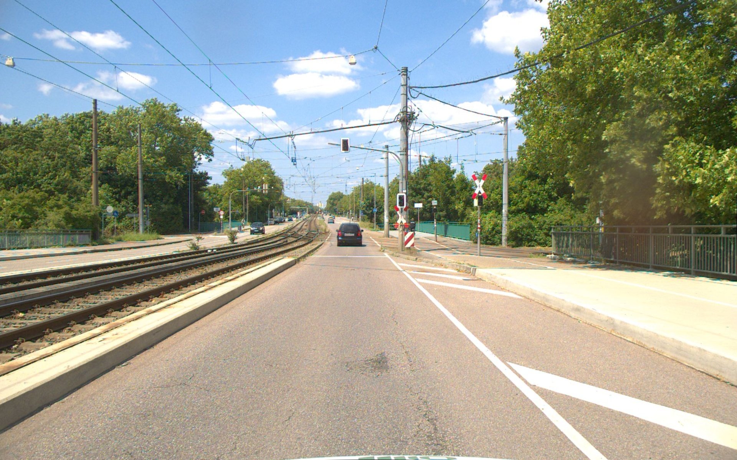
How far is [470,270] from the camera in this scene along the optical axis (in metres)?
21.6

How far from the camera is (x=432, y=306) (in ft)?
40.1

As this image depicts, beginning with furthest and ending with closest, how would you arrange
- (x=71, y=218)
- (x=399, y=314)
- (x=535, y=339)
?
1. (x=71, y=218)
2. (x=399, y=314)
3. (x=535, y=339)

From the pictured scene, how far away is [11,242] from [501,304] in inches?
1450

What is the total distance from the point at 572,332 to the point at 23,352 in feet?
24.0

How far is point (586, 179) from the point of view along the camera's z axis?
61.7 ft

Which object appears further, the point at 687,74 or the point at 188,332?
the point at 687,74

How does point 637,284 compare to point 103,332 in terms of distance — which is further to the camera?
point 637,284

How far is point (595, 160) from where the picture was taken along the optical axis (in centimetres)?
1861

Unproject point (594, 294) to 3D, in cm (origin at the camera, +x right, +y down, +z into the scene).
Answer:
(420, 125, 1184)

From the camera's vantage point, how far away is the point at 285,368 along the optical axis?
6717 millimetres

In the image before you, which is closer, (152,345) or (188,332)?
(152,345)

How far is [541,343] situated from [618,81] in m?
11.2

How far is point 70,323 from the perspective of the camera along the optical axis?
8483 mm

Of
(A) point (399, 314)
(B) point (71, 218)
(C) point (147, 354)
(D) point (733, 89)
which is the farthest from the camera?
(B) point (71, 218)

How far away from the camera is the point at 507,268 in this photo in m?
19.4

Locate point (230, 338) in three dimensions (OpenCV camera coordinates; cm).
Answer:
(-198, 147, 849)

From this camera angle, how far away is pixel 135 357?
716 cm

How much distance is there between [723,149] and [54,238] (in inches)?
1650

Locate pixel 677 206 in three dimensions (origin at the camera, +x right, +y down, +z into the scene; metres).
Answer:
(7.18, -0.46, 14.69)

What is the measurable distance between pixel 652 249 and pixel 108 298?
47.3 feet

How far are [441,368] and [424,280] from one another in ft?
37.2

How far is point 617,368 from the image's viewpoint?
6.87m
